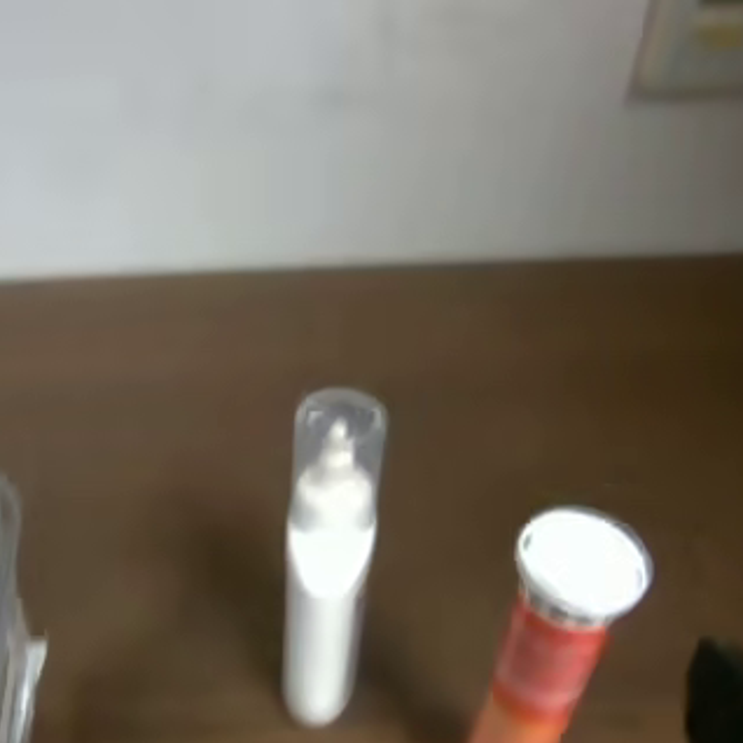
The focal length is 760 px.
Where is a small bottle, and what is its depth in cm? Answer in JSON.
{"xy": [339, 419], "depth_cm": 25.1}
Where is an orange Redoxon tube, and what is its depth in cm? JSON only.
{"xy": [582, 557], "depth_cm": 20.3}
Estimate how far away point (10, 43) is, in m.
0.520
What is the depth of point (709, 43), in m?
0.538
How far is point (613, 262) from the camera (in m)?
0.636
